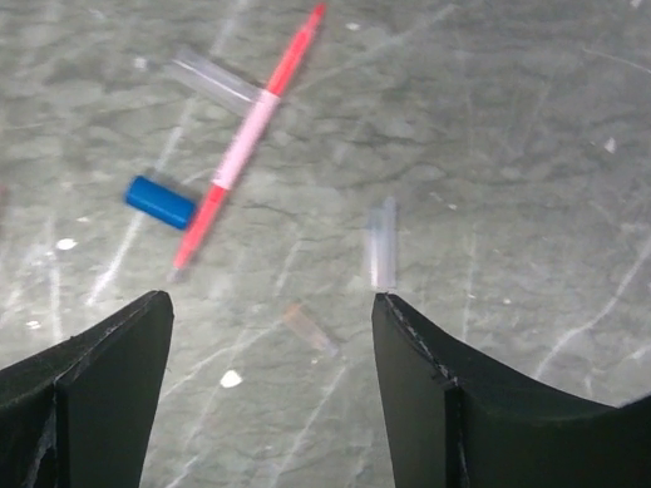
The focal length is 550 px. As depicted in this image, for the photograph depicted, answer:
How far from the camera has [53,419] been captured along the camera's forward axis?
75 millimetres

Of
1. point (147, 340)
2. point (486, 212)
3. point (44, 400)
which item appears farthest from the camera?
point (486, 212)

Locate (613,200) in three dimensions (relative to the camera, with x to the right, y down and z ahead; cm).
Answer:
(13.9, -2.1, 27.0)

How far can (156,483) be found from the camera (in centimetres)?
28.8

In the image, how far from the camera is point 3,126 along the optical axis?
0.247 meters

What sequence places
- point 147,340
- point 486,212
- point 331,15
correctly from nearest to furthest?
point 147,340 < point 331,15 < point 486,212

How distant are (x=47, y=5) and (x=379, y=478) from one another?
28.6 centimetres

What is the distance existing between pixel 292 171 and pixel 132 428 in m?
0.165

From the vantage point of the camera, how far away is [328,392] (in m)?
0.282

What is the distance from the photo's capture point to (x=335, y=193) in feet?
0.860

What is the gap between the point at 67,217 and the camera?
0.843 feet

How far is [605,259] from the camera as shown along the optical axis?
27.6cm

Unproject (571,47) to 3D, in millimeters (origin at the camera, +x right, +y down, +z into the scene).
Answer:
(113, -91, 255)

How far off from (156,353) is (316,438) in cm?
17.6

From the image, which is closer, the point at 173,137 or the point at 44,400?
the point at 44,400

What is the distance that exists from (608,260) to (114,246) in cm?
24.4

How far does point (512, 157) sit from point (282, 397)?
16.5cm

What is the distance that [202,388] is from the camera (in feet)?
0.914

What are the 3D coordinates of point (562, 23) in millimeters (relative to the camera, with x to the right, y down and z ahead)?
(108, -101, 252)

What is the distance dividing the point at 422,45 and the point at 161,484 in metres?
0.260

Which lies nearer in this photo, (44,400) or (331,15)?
(44,400)

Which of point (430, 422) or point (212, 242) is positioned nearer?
point (430, 422)

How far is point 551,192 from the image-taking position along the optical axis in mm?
268
